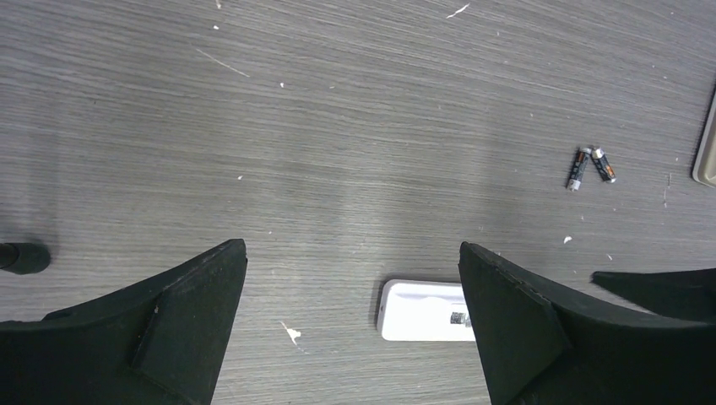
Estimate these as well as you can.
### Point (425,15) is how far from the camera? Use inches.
Point (425,15) sits about 11.4 in away.

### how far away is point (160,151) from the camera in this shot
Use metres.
It's roughly 0.242 m from the lens.

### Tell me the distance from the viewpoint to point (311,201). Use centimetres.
Around 27.7 cm.

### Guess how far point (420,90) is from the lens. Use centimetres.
The depth is 29.6 cm.

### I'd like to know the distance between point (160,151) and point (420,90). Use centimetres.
Estimated: 19.9 cm.

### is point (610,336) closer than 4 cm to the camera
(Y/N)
N.

